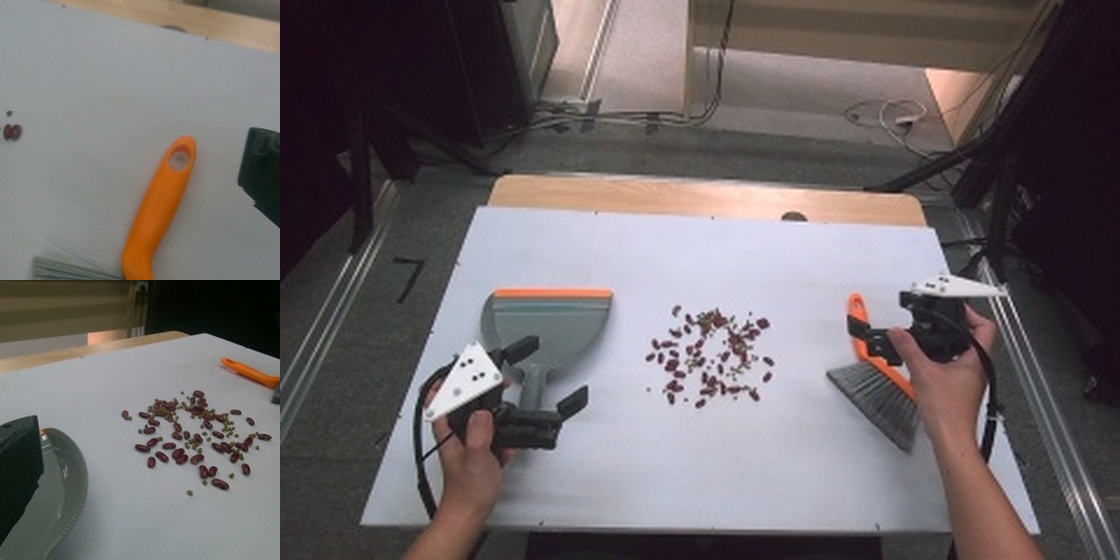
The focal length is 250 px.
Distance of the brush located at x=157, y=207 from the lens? ~18.0 centimeters.
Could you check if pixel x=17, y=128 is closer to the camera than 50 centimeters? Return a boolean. True
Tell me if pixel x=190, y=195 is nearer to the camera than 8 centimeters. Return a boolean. False
